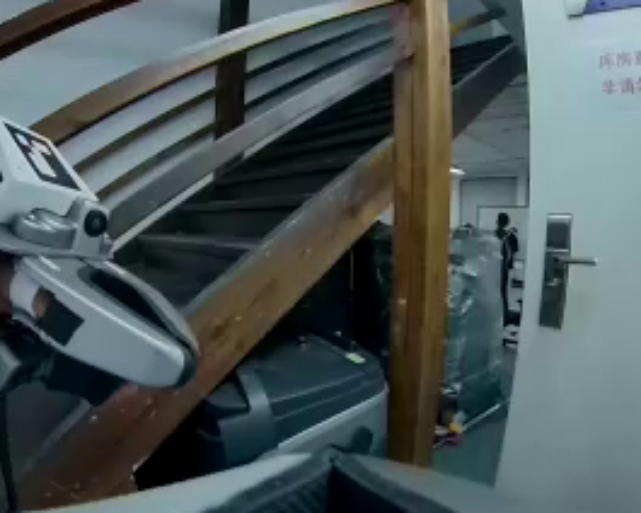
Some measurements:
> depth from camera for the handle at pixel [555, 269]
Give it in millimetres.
926
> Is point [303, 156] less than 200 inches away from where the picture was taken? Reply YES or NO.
YES
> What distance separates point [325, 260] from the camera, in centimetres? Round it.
103
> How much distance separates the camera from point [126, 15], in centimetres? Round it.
166
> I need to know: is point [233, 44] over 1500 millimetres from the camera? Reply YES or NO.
NO
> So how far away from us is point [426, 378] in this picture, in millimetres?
1211
